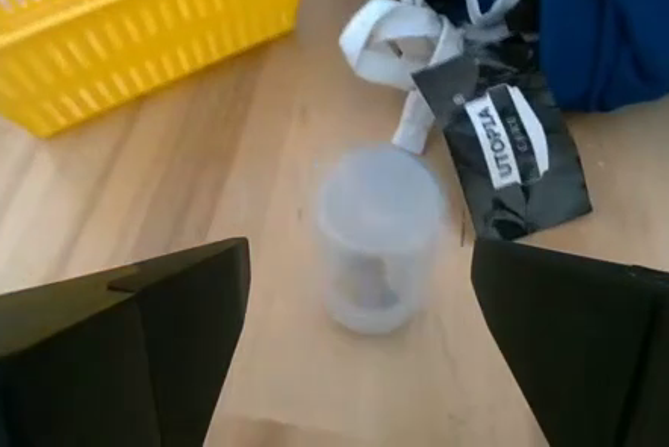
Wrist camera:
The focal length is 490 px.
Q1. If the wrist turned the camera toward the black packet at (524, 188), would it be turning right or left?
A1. right

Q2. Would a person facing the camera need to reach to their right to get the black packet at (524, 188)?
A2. no

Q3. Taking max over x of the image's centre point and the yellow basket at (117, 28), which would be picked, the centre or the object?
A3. the centre

